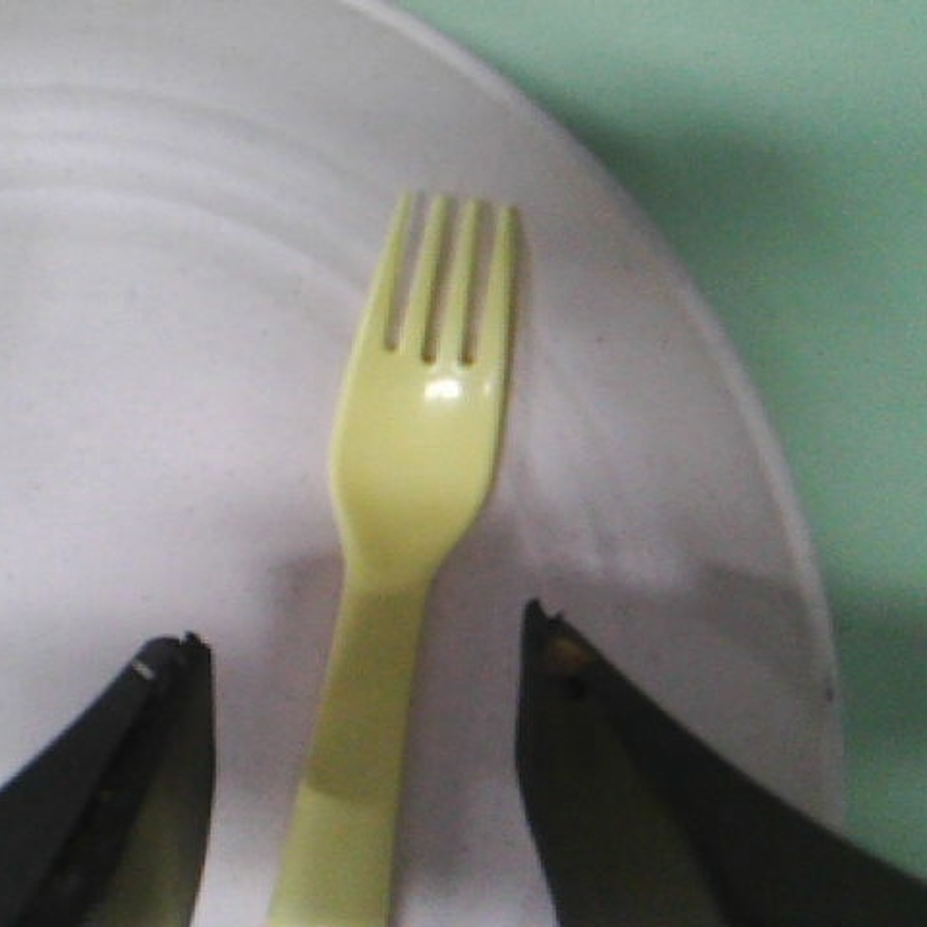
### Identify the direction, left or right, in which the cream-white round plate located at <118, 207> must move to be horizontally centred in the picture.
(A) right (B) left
(A)

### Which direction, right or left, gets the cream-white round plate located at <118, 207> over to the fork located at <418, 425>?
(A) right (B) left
(A)

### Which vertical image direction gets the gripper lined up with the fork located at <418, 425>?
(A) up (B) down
(A)

